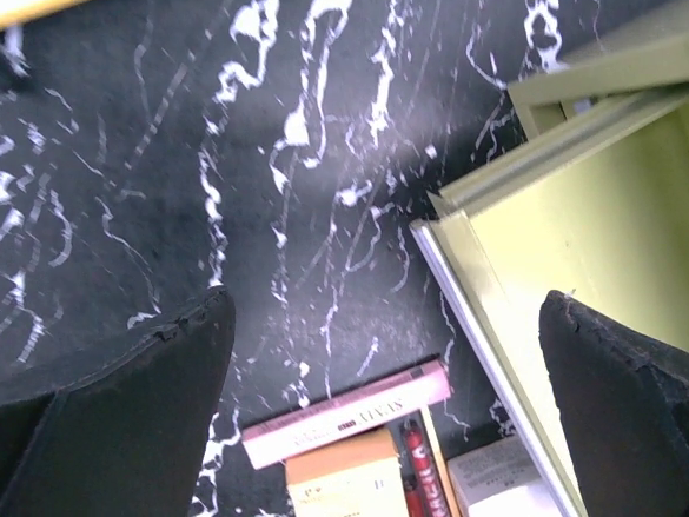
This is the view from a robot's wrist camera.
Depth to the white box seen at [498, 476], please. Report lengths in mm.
318 millimetres
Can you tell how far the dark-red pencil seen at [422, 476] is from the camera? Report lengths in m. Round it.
0.33 metres
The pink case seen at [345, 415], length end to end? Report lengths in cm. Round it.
13 centimetres
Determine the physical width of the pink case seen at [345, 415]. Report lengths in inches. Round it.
1 inch
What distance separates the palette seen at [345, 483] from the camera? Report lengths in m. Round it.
0.29 metres
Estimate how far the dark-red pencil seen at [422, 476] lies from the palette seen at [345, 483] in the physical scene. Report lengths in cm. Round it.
6 centimetres
